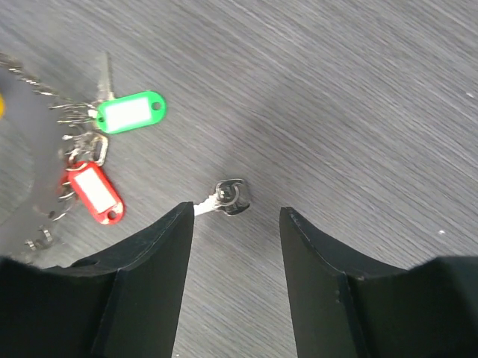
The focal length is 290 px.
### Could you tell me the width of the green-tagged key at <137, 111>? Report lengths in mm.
The green-tagged key at <137, 111>: about 22 mm.

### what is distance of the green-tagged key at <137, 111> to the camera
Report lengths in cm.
It's about 19.7 cm away.

